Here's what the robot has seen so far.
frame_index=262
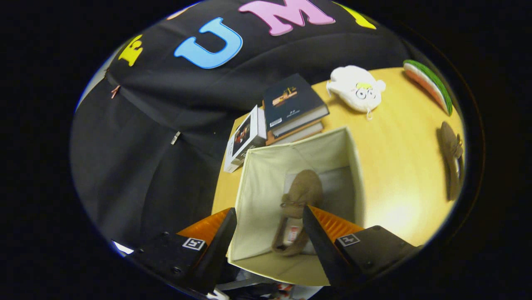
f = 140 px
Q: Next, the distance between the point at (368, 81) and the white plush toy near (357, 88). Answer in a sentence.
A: The straight-line distance between the point at (368, 81) and the white plush toy near (357, 88) is 0.059 m.
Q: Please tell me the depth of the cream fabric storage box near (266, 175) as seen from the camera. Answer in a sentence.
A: In this image, the depth of the cream fabric storage box near (266, 175) is roughly 0.306 m.
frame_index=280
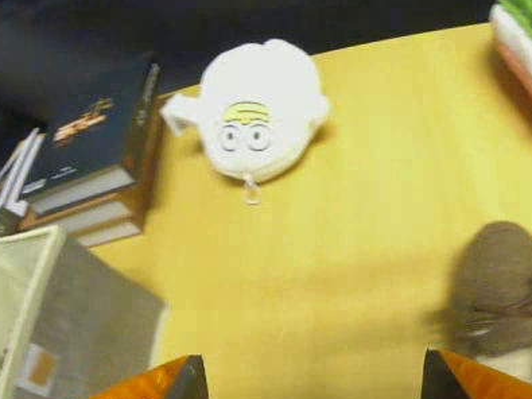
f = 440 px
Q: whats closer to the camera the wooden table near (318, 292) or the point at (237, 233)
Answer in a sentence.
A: Between the wooden table near (318, 292) and the point at (237, 233), the one closer to the camera is the wooden table near (318, 292).
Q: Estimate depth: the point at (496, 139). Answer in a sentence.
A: Judging by eye, the point at (496, 139) is 0.435 m from the camera.
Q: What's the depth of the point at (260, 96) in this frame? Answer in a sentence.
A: In this image, the depth of the point at (260, 96) is roughly 0.478 m.
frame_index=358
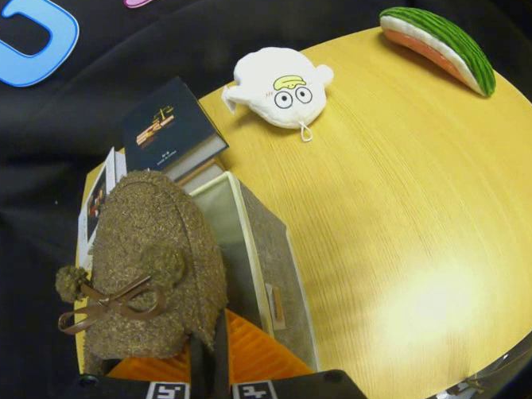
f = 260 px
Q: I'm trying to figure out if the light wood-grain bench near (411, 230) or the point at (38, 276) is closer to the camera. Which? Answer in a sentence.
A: Depth-wise, of the light wood-grain bench near (411, 230) and the point at (38, 276), the nearer is the light wood-grain bench near (411, 230).
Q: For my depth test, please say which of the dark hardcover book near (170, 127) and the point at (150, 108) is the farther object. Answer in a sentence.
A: In terms of distance to the camera, between the dark hardcover book near (170, 127) and the point at (150, 108) the larger belongs to the point at (150, 108).
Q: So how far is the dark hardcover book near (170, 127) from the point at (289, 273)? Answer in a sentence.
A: distance from the dark hardcover book near (170, 127) to the point at (289, 273) is roughly 0.321 m
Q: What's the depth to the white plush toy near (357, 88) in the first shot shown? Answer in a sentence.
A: The distance from the camera to the white plush toy near (357, 88) in the first shot shown is 0.275 m.
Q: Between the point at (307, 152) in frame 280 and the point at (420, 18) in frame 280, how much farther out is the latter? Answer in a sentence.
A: The additional distance from the camera to the point at (420, 18) in frame 280, beyond the point at (307, 152) in frame 280, is 0.180 m.
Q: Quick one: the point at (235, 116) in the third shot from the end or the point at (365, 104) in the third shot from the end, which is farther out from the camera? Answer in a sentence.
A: Ranking the point at (365, 104) in the third shot from the end and the point at (235, 116) in the third shot from the end by depth, the farther comes out as the point at (235, 116) in the third shot from the end.
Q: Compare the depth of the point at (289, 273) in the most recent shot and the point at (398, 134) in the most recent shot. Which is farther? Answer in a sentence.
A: Given the point at (289, 273) in the most recent shot and the point at (398, 134) in the most recent shot, the farther one from the lens is the point at (398, 134) in the most recent shot.
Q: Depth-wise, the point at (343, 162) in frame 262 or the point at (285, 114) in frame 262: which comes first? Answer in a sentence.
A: Depth-wise, of the point at (343, 162) in frame 262 and the point at (285, 114) in frame 262, the nearer is the point at (343, 162) in frame 262.
